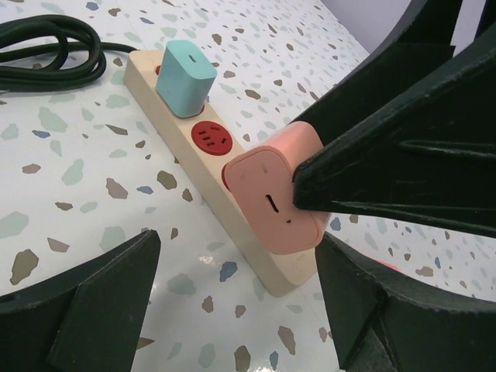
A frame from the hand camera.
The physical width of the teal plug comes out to 0.043m.
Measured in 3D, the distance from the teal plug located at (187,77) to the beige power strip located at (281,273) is 0.159m.
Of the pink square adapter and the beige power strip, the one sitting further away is the beige power strip.
